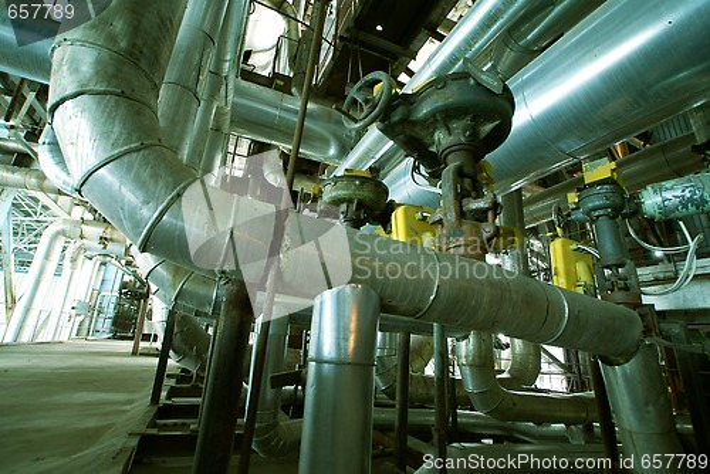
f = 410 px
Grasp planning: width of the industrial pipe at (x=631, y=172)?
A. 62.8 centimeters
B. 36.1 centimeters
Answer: B. 36.1 centimeters
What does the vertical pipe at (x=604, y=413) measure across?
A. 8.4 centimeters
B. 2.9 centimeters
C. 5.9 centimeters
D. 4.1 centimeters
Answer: A. 8.4 centimeters
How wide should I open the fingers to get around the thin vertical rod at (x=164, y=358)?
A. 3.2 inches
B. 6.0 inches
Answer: A. 3.2 inches
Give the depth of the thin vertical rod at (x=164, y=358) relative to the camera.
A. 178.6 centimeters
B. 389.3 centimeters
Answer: B. 389.3 centimeters
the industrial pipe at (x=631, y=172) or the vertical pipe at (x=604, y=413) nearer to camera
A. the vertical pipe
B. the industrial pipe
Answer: A. the vertical pipe
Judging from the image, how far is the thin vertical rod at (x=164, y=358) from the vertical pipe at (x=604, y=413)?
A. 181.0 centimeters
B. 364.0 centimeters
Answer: B. 364.0 centimeters
